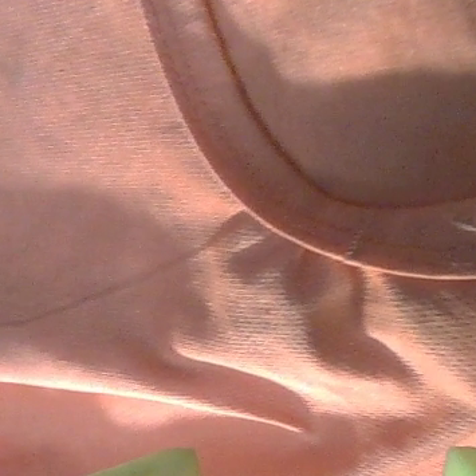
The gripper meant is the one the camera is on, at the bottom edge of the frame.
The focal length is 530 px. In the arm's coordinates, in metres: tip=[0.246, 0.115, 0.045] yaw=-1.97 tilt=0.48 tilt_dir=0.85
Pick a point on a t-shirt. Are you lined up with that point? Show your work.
T-shirt: pixel (259, 211)
Where the gripper would land: (378, 398)
Error right in the image ≈ -0.029 m
Error up in the image ≈ 0.040 m
Image right, in the arm's axes = (cos(yaw), sin(yaw)) = (cos(-1.97), sin(-1.97)) = (-0.389, -0.921)
Image up, in the arm's axes = (-sin(yaw), cos(yaw)) = (0.921, -0.389)
Move = error right · image right + error up · image up = -0.029 · (-0.389, -0.921) + 0.040 · (0.921, -0.389) = (0.048, 0.011) m
Goal = tip + move = (0.246, 0.115) + (0.048, 0.011) = (0.294, 0.126) m
Distance to move = √(0.048² + 0.011²) = 0.049 m
Lined up (within 0.02 m)? 0.049 ≥ 0.02, so no
